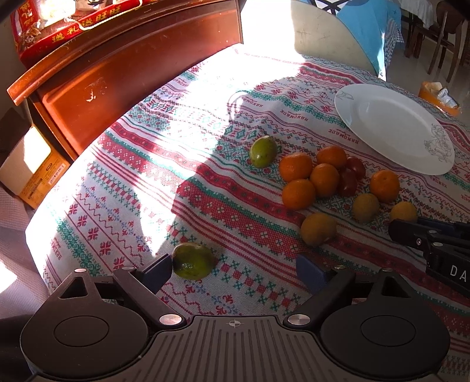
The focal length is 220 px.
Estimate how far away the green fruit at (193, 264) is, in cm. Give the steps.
Real size ≈ 2.8 cm
Endpoints: (191, 280), (196, 243)
Size in the image = √((196 − 191)² + (280 − 243)²) = 37 px
Distance from the camera = focal length × real size ÷ size in the image = 220 × 2.8 ÷ 37 = 16.6 cm
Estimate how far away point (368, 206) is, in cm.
16.1
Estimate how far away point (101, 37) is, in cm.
18.5
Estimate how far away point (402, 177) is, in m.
0.193
